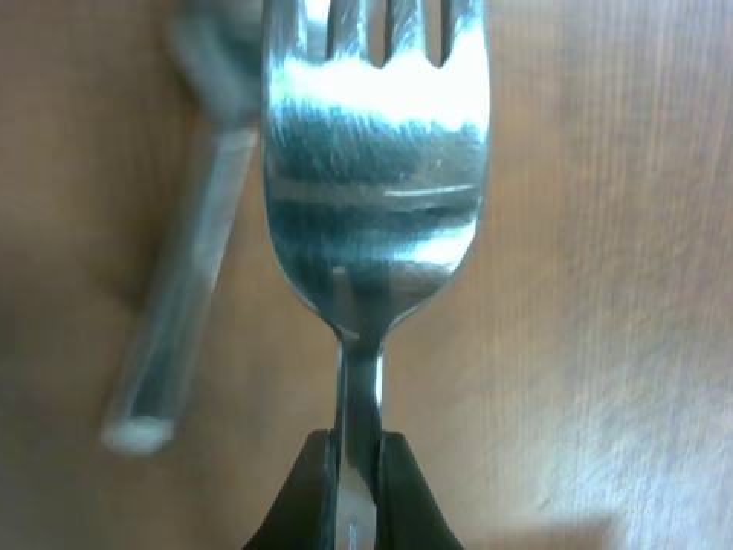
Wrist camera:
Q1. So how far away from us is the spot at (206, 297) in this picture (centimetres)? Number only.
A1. 16.1

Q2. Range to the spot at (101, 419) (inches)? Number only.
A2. 6.9

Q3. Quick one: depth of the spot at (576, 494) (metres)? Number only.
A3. 0.207

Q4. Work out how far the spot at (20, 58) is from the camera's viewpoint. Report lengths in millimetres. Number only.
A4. 129

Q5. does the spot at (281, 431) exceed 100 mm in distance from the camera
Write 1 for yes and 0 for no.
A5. 1

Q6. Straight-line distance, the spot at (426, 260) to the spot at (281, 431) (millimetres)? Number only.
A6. 133

